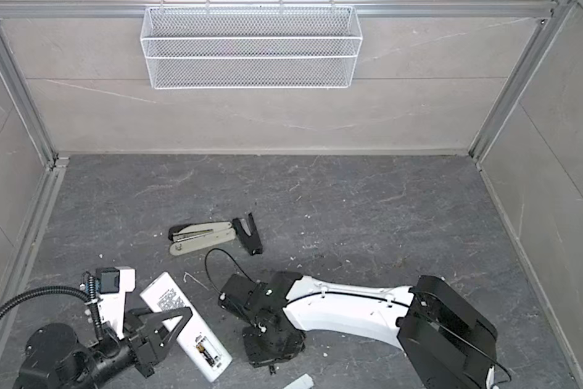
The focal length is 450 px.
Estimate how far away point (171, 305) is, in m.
0.645
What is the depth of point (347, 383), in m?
0.850
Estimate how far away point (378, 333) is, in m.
0.545
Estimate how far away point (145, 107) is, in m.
1.151
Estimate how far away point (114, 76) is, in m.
1.074
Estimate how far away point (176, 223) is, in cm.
107.5
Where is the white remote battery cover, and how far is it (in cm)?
(299, 386), 84.7 cm
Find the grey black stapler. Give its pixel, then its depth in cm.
(186, 237), 103.6 cm
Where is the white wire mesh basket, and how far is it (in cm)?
(179, 53), 89.8 cm
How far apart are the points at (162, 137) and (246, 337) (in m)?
0.631
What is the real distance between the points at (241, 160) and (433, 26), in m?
0.555
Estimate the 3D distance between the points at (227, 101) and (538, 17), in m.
0.705
